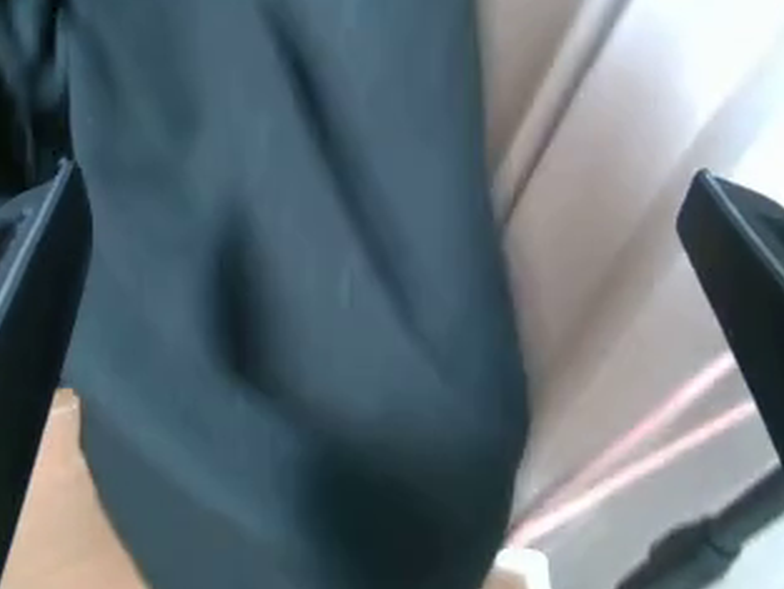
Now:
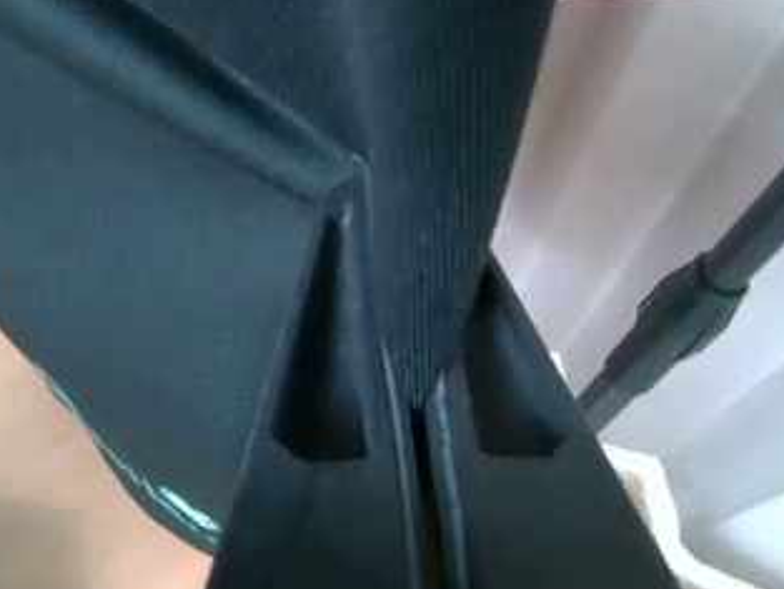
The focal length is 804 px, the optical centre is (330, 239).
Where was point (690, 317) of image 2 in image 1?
[690, 565]
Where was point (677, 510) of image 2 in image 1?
out of view
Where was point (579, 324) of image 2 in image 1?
[576, 525]
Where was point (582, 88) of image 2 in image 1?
[605, 313]
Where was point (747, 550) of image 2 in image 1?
out of view
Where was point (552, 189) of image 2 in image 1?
[566, 395]
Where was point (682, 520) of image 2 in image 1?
out of view
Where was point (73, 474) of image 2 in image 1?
out of view
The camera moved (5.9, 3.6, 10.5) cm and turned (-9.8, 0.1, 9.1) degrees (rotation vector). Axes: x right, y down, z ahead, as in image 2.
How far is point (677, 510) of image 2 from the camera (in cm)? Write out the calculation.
In image 1: out of view, so can't triangulate
Depth by eye ~ 116.8 cm
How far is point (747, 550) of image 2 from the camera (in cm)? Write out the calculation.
In image 1: out of view, so can't triangulate
Depth by eye ~ 108.9 cm
